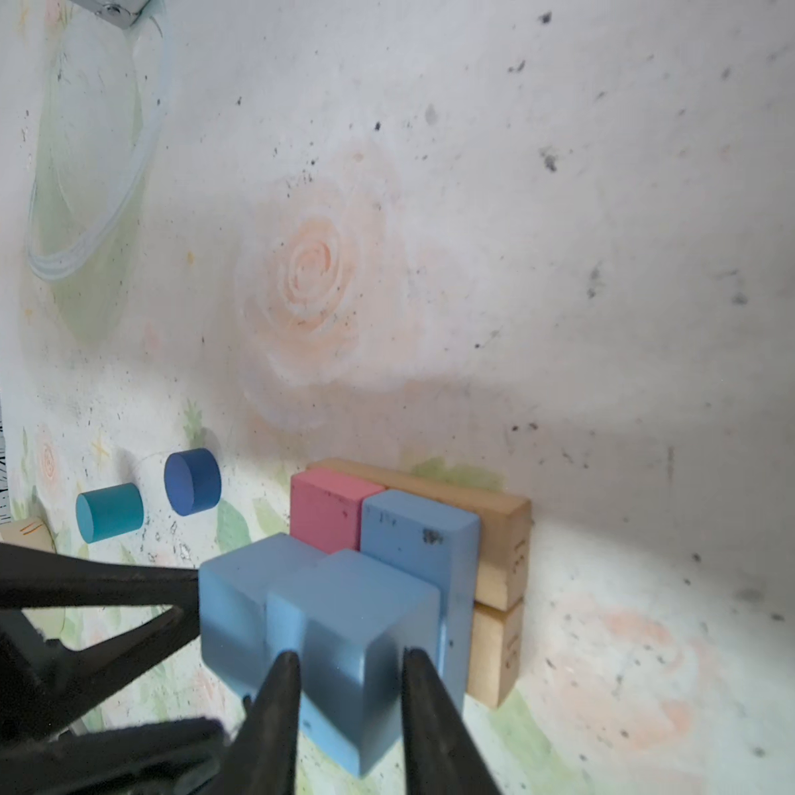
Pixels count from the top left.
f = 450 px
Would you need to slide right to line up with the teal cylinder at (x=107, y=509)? No.
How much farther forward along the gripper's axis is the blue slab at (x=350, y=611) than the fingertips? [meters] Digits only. 0.008
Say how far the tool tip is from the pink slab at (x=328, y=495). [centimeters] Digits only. 4.7
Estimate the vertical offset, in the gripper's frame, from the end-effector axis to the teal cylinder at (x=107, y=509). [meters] down by 0.081
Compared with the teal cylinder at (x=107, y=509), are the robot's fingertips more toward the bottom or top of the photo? Bottom.
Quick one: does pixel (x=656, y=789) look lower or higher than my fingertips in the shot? Lower.
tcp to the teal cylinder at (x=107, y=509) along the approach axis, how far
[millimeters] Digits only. 162
